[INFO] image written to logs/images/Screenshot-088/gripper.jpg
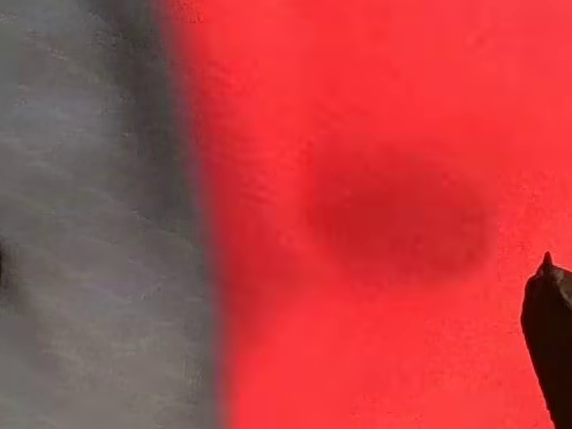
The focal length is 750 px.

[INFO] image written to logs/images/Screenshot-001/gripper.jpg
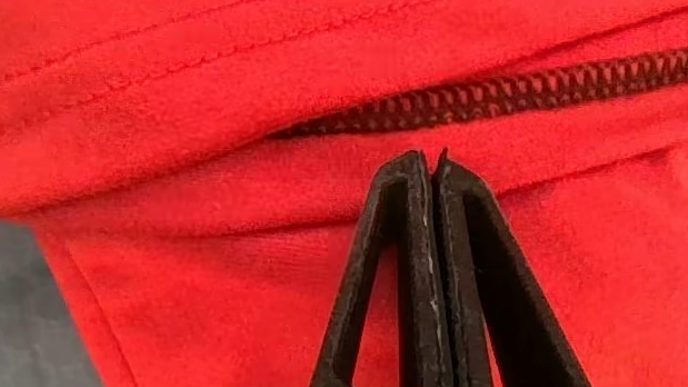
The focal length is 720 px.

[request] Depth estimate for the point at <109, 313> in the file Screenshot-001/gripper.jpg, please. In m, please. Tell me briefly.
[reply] Roughly 0.137m from the viewpoint.
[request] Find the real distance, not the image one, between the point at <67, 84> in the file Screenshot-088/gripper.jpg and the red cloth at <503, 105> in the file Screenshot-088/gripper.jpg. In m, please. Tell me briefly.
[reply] Around 0.078m, point to point.
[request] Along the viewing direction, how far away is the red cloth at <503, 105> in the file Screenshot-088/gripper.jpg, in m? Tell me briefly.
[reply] Looks like 0.141m.
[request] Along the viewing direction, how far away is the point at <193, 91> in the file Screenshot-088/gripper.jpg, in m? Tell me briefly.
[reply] Roughly 0.117m from the viewpoint.
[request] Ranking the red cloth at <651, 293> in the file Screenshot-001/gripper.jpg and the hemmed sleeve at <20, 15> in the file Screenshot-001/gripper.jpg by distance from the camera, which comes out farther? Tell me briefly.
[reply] I think the red cloth.
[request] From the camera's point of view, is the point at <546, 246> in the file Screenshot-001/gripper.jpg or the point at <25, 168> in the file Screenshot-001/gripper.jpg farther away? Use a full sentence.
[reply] It would be the point at <546, 246> in the file Screenshot-001/gripper.jpg.
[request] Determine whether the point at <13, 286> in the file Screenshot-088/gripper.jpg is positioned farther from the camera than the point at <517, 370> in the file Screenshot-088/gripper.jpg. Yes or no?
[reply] No
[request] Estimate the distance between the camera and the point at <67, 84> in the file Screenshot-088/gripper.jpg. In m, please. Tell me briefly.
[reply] Approximately 0.108m.
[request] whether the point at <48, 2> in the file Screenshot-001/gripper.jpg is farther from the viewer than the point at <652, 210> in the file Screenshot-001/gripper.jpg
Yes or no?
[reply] No
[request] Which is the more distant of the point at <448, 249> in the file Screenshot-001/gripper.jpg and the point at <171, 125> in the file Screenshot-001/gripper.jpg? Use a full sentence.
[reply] My answer is the point at <171, 125> in the file Screenshot-001/gripper.jpg.
